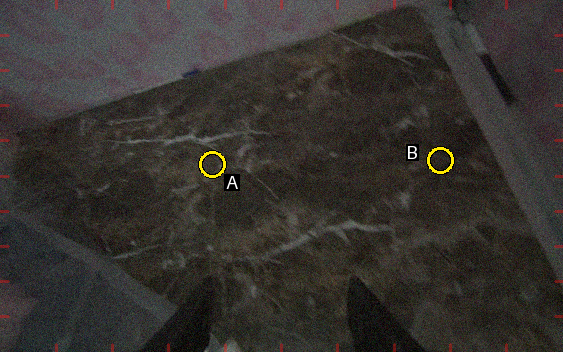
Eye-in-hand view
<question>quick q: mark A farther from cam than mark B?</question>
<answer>Yes.</answer>
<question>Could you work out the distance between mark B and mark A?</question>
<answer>Around 29.8cm.</answer>
